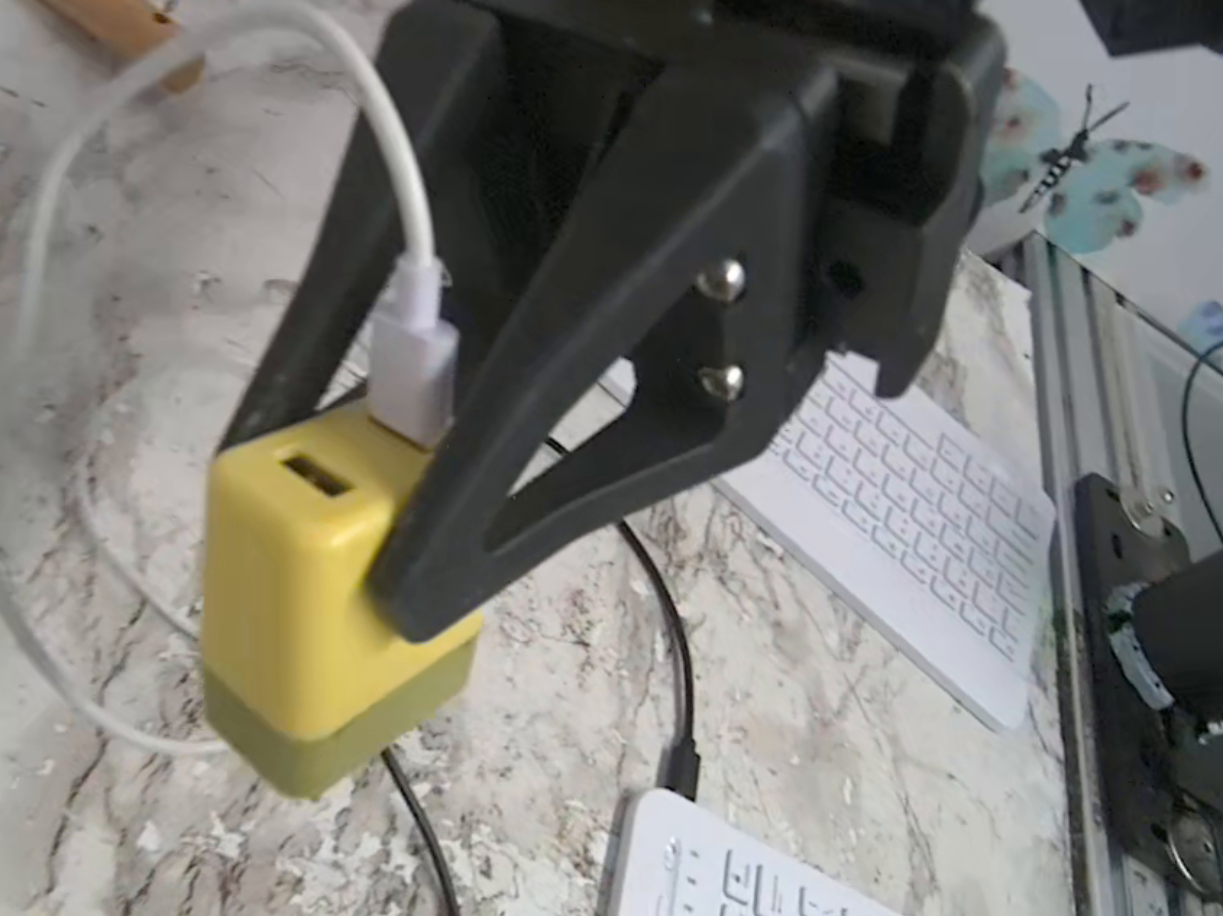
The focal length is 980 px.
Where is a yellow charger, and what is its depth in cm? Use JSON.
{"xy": [323, 686], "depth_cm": 12.4}
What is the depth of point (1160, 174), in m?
0.629
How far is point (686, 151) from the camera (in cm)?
12.0
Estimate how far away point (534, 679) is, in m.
0.328
